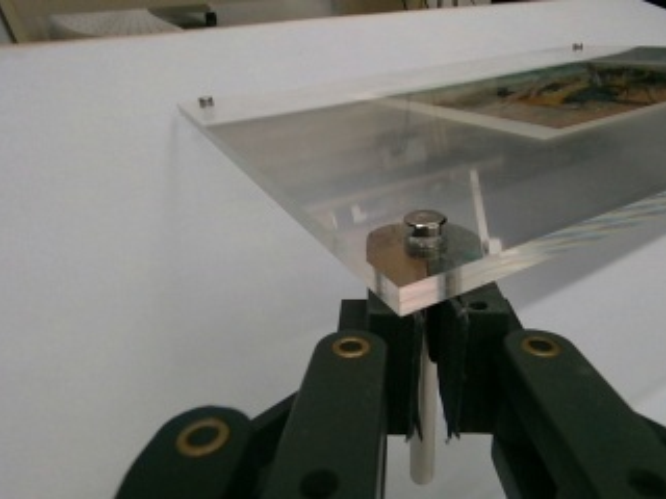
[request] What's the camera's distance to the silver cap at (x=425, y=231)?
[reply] It's 8.3 cm away.
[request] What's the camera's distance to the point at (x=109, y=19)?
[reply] It's 154.4 cm away.
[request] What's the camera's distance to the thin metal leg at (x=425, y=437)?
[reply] It's 9.0 cm away.
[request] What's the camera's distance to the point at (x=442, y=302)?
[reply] It's 8.4 cm away.
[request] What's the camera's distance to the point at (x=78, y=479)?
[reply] It's 13.0 cm away.
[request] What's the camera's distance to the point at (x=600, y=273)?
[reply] It's 19.0 cm away.
